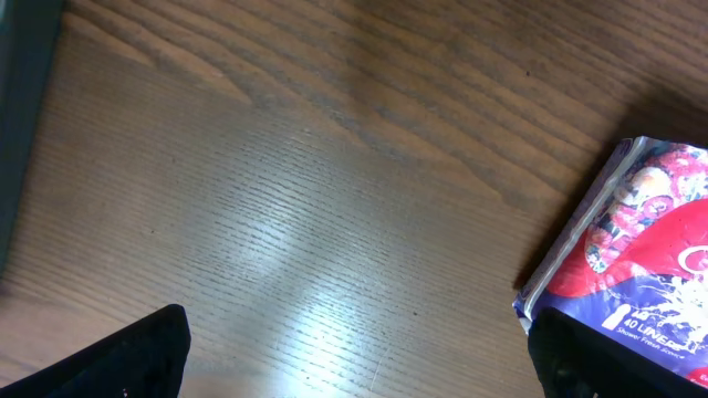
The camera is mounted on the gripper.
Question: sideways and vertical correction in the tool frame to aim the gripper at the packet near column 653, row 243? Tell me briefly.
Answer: You'd move 143 mm right and 21 mm down.

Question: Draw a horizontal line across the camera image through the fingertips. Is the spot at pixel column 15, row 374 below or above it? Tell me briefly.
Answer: The spot at pixel column 15, row 374 appears below the fingertips in the camera image.

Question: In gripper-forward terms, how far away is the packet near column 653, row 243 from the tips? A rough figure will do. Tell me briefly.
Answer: 73 mm.

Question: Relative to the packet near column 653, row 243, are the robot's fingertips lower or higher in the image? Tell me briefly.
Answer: The robot's fingertips are lower in the image.

